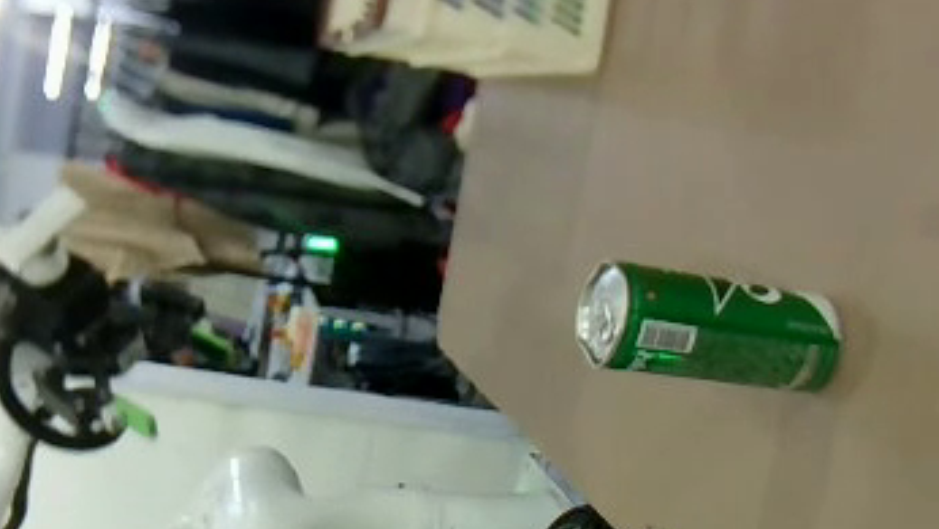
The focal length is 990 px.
1. Estimate the can's real width, not how big it looks in the image.
Roughly 48 millimetres.
2. Give the depth of the can relative to the camera.
Roughly 436 millimetres.
